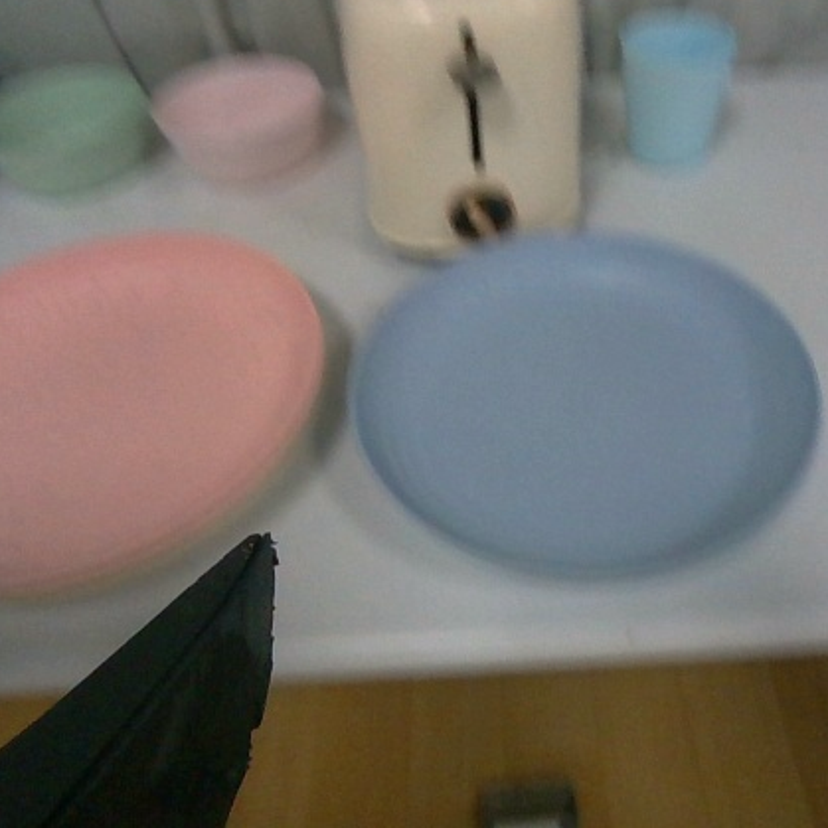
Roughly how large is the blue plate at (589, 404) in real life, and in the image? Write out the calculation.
Actual size: about 22.3 cm
Edges: (352, 405), (819, 405)
Apparent size = 819 - 352 = 467 px
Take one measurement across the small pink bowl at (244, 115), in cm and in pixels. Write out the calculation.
Actual size: about 11.9 cm
Edges: (155, 118), (321, 118)
Apparent size = 321 - 155 = 166 px
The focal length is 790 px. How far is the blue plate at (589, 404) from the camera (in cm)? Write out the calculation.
Distance = focal length * actual size / apparent size = 790 * 22.3 / 467 = 37.7 cm
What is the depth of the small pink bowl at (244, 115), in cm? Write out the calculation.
Distance = focal length * actual size / apparent size = 790 * 11.9 / 166 = 56.6 cm
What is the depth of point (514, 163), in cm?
44.6
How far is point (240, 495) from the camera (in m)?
0.341
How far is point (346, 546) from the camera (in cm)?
35.7
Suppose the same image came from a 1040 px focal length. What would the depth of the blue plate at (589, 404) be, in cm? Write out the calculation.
Distance = focal length * actual size / apparent size = 1040 * 22.3 / 467 = 49.7 cm
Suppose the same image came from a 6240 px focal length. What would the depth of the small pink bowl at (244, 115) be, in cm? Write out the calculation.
Distance = focal length * actual size / apparent size = 6240 * 11.9 / 166 = 447.3 cm
